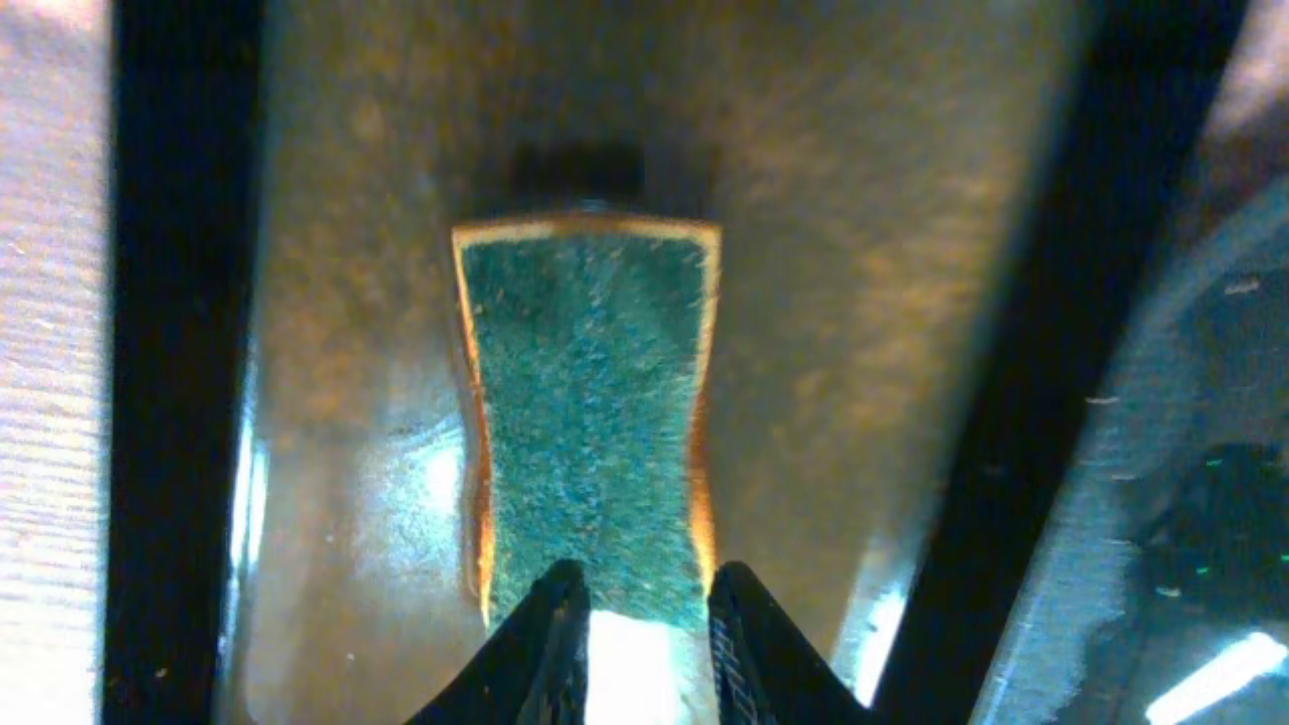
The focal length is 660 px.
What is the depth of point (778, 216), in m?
0.155
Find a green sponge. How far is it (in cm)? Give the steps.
Location: (589, 288)
Edges: (484, 418), (693, 423)
Size in the image = √((693 - 484)² + (423 - 418)²) = 209 px
Actual size ≈ 4.2 cm
Distance from the camera = focal length × actual size / size in the image = 660 × 4.2 / 209 = 13.3 cm
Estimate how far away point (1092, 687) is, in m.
0.204
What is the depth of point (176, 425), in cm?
13.0
